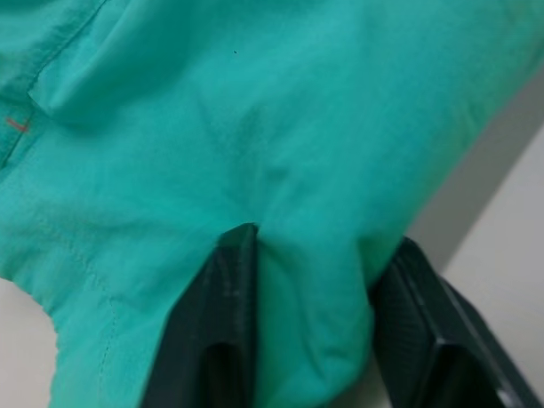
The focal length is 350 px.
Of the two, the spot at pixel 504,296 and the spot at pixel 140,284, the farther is the spot at pixel 140,284.
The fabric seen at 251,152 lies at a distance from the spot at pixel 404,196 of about 3.9 centimetres.
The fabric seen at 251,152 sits 8.9 centimetres from the camera.
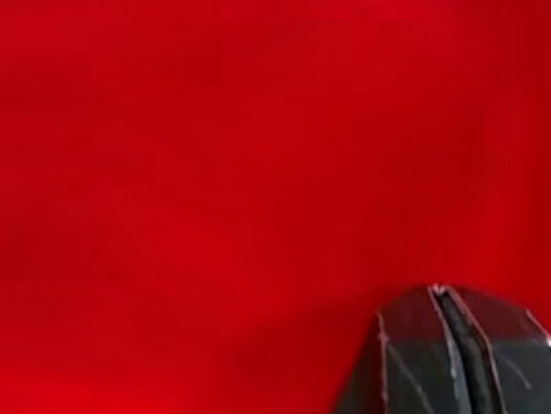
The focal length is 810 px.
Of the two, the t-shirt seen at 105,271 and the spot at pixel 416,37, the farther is the spot at pixel 416,37.
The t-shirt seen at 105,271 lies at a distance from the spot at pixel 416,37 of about 5.5 centimetres.
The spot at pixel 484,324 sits 7.8 centimetres from the camera.
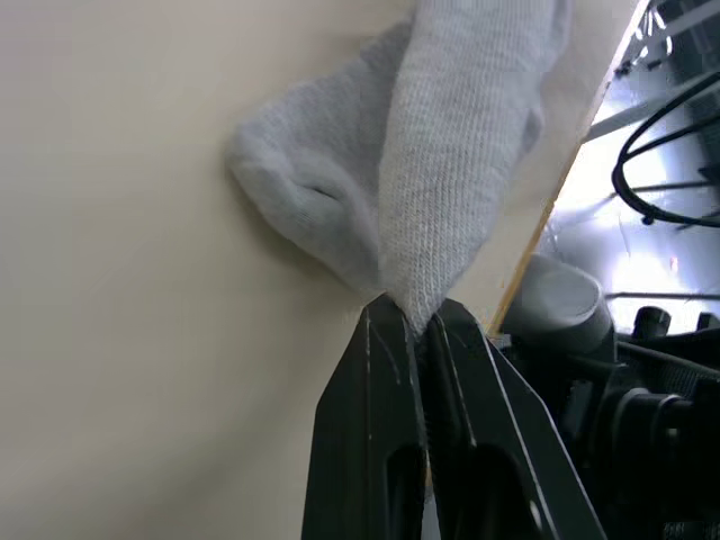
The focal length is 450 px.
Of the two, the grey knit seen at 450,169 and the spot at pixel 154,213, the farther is the spot at pixel 154,213.
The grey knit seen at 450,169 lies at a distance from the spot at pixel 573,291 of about 37.7 centimetres.
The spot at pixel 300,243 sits 12.4 centimetres from the camera.
